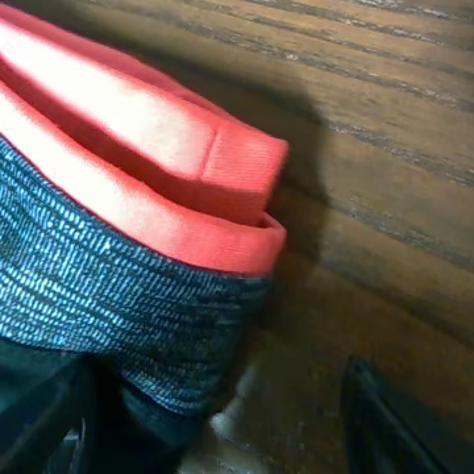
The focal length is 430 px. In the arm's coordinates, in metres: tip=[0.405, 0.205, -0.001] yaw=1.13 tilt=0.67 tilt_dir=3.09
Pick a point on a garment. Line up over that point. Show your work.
Garment: pixel (37, 190)
Going straight down, the gripper lands at: (227, 387)
Offset right in the image ~ -0.035 m
Offset up in the image ~ 0.043 m
Image right, in the arm's axes = (cos(yaw), sin(yaw)) = (cos(1.13), sin(1.13)) = (0.427, 0.904)
Image up, in the arm's axes = (-sin(yaw), cos(yaw)) = (-0.904, 0.427)
Move = offset right * image right + offset up * image up = -0.035 * (0.427, 0.904) + 0.043 * (-0.904, 0.427) = (-0.054, -0.013) m
Target = tip + move = (0.405, 0.205) + (-0.054, -0.013) = (0.351, 0.192) m
Distance to move = sqrt((-0.054)**2 + (-0.013)**2) = 0.056 m
Lined up already (within 0.02 m)? 0.056 >= 0.02, so no
